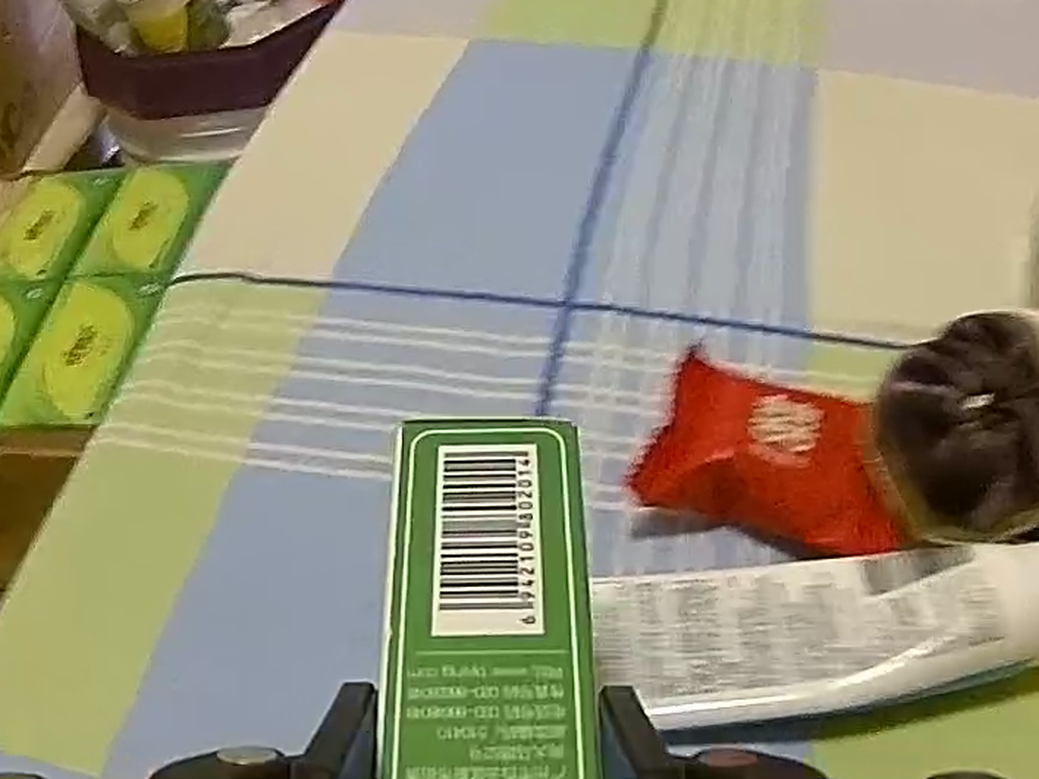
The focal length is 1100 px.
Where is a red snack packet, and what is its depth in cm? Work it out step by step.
Position in the image: (749, 465)
Endpoints: (659, 425), (897, 501)
Size in pixels = √((897 - 659)² + (501 - 425)²) = 250 px
Real size ≈ 6.0 cm
Distance from the camera = focal length · real size / size in pixels = 1100 · 6.0 / 250 = 26.4 cm
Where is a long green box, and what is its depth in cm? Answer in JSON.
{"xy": [490, 668], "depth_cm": 14.9}
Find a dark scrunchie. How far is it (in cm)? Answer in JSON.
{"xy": [986, 433], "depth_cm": 23.9}
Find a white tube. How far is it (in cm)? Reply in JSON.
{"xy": [844, 647], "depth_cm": 22.1}
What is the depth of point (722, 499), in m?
0.26
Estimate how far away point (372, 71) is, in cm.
43.4
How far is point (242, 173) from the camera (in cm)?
38.4
